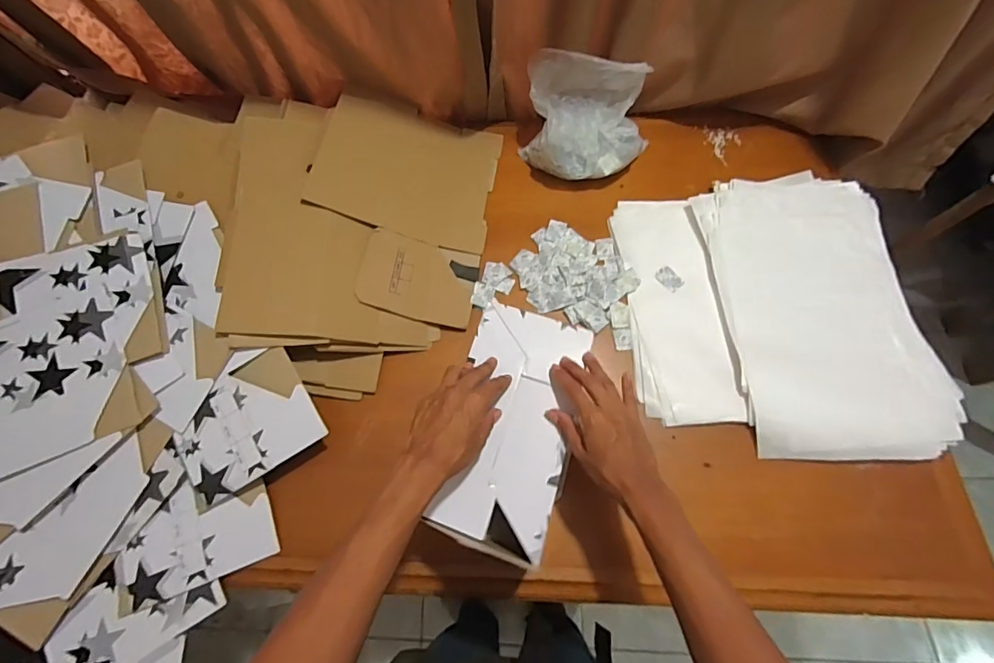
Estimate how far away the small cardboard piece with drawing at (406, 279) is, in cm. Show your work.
Opposite edges: (360, 263), (470, 298)
Actual size ≈ 18.7 cm
Size in pixels = √((470 - 360)² + (298 - 263)²) = 115 px
Focal length ≈ 480 px
Distance from the camera = focal length × actual size / size in pixels = 480 × 18.7 / 115 = 78.1 cm
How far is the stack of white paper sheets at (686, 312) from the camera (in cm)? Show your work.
Opposite edges: (639, 201), (699, 425)
Actual size ≈ 35.9 cm
Size in pixels = √((699 - 639)² + (425 - 201)²) = 232 px
Distance from the camera = focal length × actual size / size in pixels = 480 × 35.9 / 232 = 74.3 cm
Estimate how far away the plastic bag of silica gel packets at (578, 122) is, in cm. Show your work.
Opposite edges: (521, 148), (644, 148)
Actual size ≈ 20.8 cm
Size in pixels = 644 - 521 = 123 px
Distance from the camera = focal length × actual size / size in pixels = 480 × 20.8 / 123 = 81.2 cm
